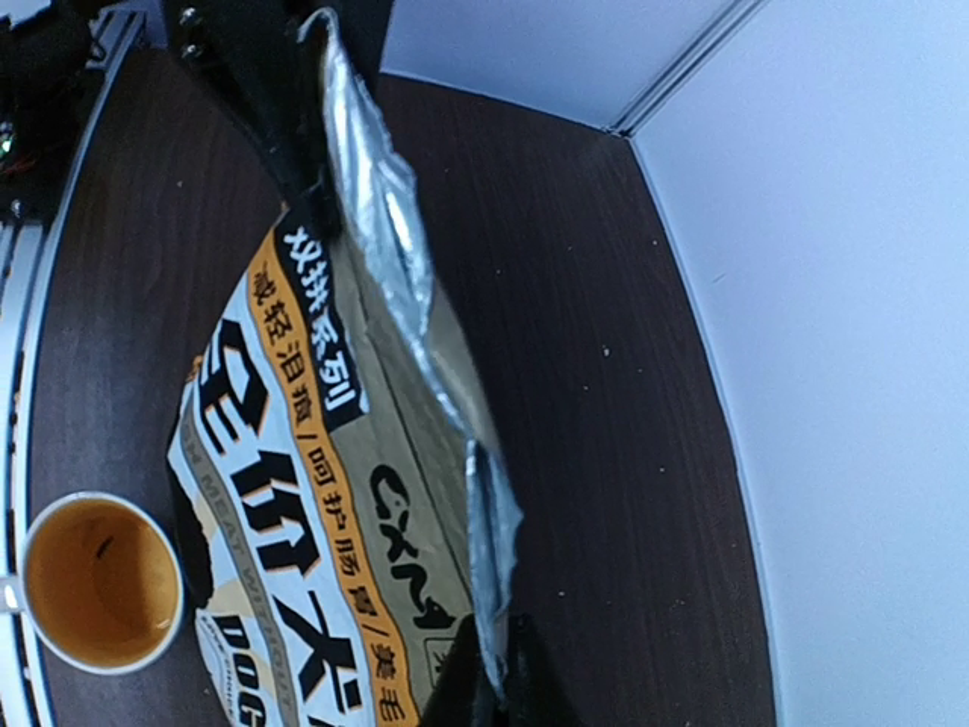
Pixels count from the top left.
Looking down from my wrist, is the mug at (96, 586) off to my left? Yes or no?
Yes
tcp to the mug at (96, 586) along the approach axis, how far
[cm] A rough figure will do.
About 10cm.
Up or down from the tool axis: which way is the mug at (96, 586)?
Down.
